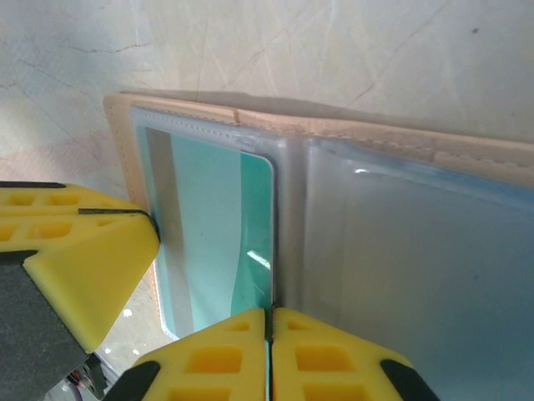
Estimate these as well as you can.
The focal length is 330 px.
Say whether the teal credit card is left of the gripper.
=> yes
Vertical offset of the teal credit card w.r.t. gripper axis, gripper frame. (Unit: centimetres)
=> 3.4 cm up
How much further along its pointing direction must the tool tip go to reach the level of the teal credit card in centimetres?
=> 1.7 cm
